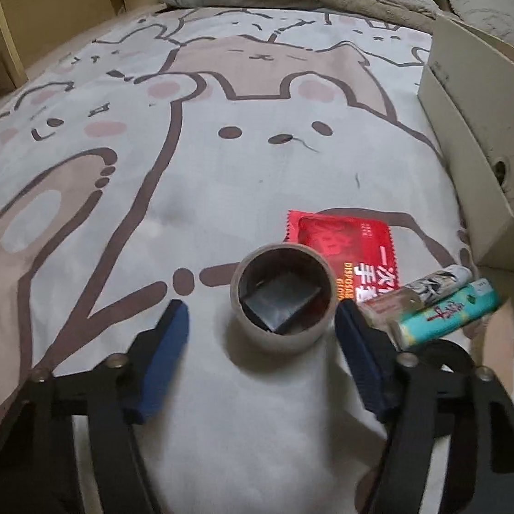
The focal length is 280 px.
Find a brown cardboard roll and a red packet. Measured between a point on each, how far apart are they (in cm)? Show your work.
Brown cardboard roll: pixel (243, 284), depth ≈ 11.5 cm
Red packet: pixel (334, 239), depth ≈ 15.5 cm
Offset across the image ≈ 5.2 cm
Depth offset = 15.5 − 11.5 = 4.0 cm
Straight-line distance = √(offset across the image² + depth offset²) = √(5.2² + 4.0²) = 6.6 cm
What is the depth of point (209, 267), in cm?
14.5
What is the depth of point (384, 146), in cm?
21.8
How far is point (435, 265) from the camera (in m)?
0.147
